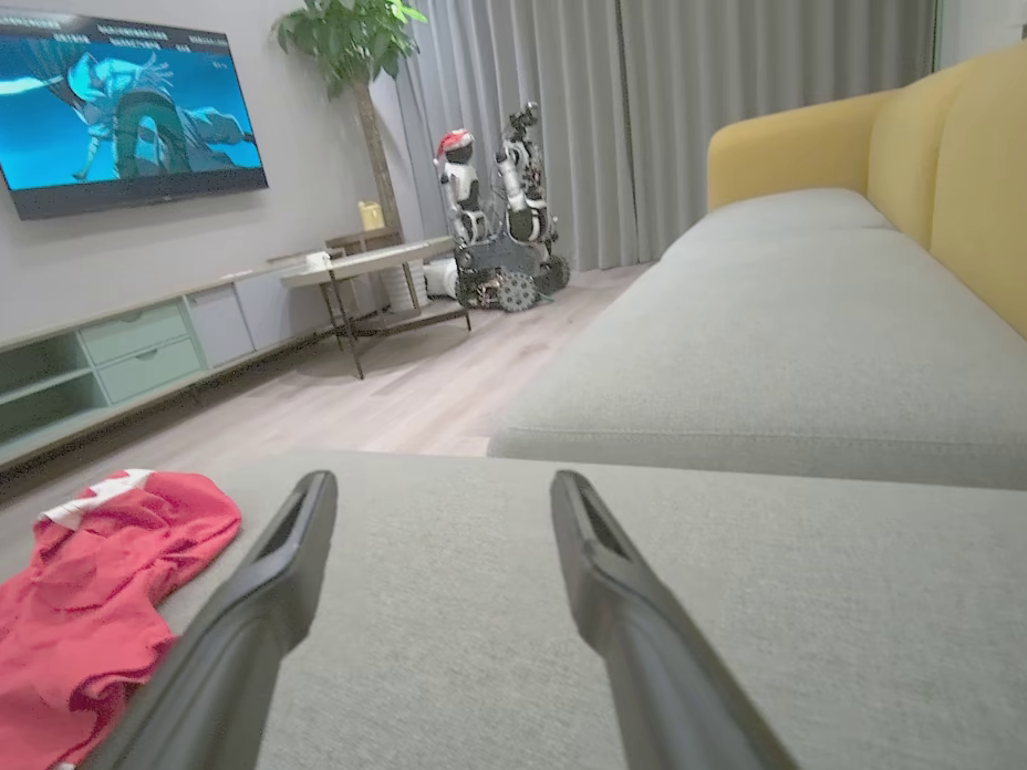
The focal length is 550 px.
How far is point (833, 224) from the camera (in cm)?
134.7
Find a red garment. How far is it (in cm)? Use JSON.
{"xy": [11, 715], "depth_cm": 28.1}
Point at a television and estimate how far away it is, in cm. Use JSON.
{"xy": [110, 101], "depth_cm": 219.3}
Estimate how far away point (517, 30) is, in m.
3.268
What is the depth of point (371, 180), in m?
3.561
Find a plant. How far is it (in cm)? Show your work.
Location: (351, 34)
Opposite edges: (283, 49), (416, 49)
Span in pixels = 416 - 283 = 133 px
Actual span ≈ 73.3 cm
Depth = focal length * actual span / span in pixels = 550 * 73.3 / 133 = 303.1 cm
